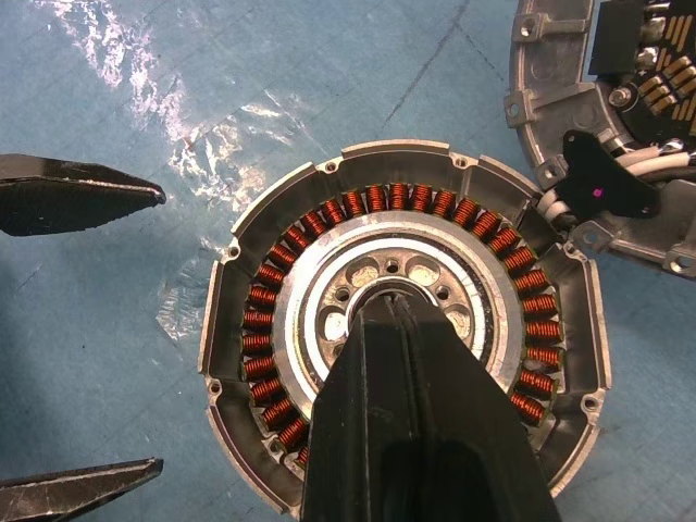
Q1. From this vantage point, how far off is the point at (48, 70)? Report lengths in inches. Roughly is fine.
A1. 8 inches.

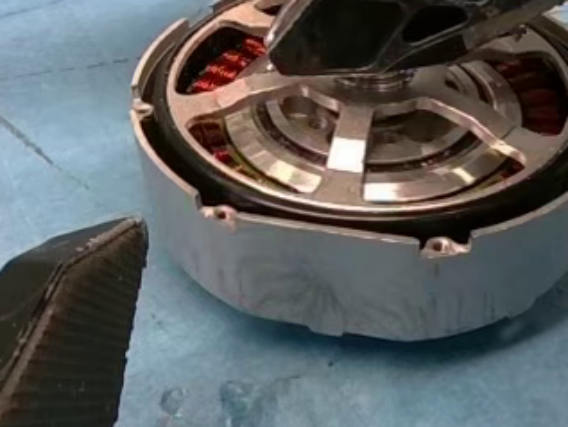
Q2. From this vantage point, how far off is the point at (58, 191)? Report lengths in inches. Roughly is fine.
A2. 7 inches.

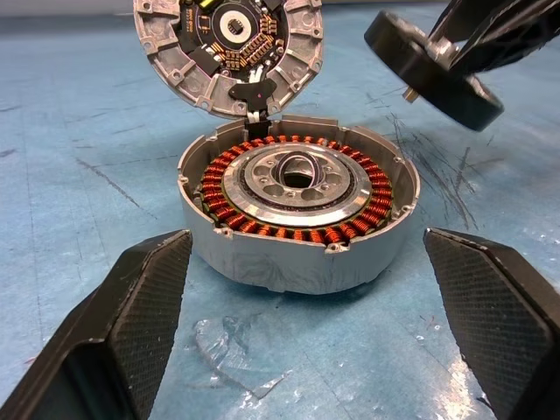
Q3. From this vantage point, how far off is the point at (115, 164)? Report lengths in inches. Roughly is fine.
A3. 8 inches.

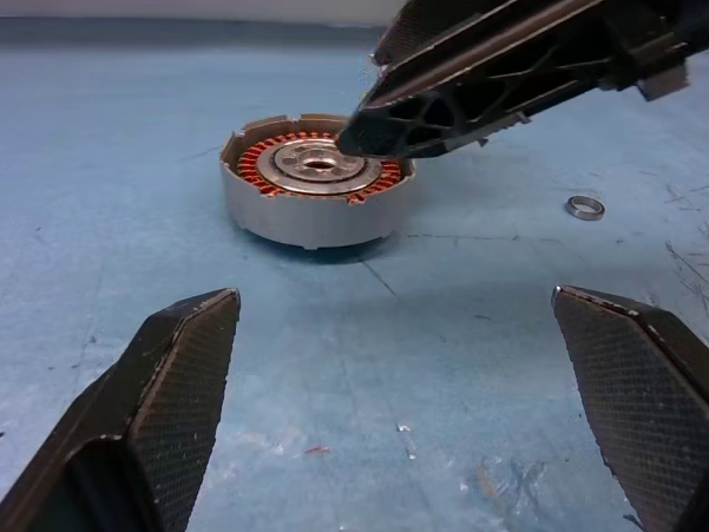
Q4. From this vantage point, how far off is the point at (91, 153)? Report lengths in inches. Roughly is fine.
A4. 11 inches.

